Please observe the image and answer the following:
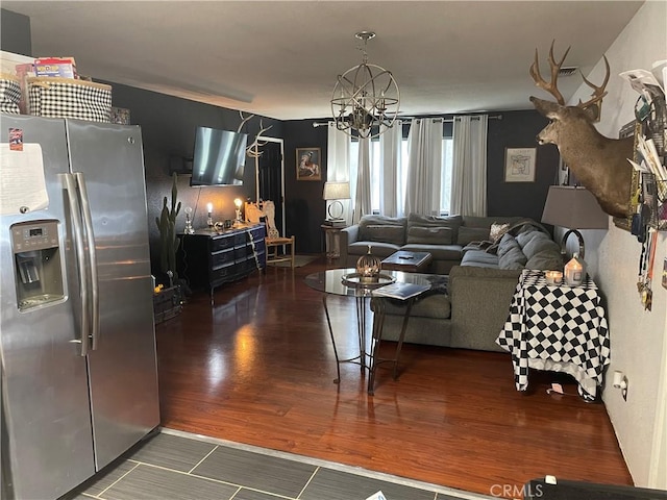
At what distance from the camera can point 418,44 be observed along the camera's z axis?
3.34 metres

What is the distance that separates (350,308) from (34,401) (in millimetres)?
3524

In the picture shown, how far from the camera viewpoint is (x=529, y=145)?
7305 millimetres

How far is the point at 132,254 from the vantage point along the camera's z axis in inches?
99.0

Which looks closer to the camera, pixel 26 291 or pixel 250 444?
pixel 26 291

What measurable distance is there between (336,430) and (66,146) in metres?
2.05

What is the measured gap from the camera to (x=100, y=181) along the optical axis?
2.31 metres

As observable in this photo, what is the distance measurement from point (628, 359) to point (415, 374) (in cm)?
146

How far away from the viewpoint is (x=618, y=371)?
2768 millimetres

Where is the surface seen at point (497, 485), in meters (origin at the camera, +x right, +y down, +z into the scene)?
(0.79, 1.13, 2.35)

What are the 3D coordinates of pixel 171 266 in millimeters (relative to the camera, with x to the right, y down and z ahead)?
(-1743, 174, 5285)

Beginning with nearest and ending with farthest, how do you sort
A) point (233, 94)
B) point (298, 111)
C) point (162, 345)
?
1. point (162, 345)
2. point (233, 94)
3. point (298, 111)

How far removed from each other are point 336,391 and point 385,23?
2364 mm

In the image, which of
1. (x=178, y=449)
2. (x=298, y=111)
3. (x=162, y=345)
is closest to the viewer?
(x=178, y=449)

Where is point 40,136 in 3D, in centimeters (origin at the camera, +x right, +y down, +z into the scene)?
(-121, -47, 203)

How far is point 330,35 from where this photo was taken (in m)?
3.08

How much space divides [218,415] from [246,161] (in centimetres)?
506

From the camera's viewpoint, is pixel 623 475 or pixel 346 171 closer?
pixel 623 475

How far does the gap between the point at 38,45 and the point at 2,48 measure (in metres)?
0.75

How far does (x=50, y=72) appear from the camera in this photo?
87.9 inches

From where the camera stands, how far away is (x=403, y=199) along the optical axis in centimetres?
799

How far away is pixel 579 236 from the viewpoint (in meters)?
3.64
